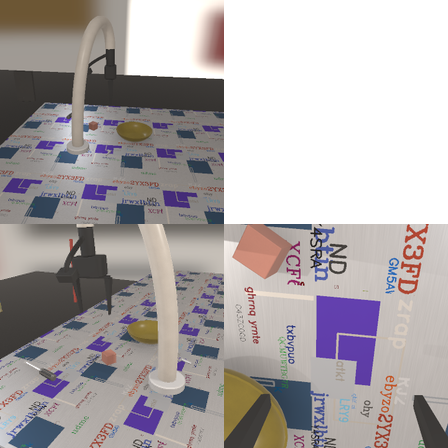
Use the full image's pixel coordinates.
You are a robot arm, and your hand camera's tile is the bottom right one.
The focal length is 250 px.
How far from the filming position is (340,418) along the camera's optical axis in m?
0.317

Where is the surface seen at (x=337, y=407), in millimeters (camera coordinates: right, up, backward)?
(2, -90, -310)

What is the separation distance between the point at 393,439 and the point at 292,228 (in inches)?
10.82

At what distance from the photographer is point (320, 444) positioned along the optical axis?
342 mm

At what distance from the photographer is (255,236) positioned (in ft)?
0.670

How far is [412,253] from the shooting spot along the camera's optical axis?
8.69 inches

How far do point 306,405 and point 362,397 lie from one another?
0.072m

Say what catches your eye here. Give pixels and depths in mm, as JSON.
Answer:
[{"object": "block", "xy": [261, 250], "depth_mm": 209}]

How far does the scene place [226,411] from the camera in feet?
1.085

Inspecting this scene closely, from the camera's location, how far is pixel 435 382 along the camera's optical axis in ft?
0.905

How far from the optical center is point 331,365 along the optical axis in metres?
0.284

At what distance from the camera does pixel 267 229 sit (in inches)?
8.85

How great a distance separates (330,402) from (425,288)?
0.175 m

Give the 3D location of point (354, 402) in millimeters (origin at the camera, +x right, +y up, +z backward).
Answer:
(23, -81, -303)
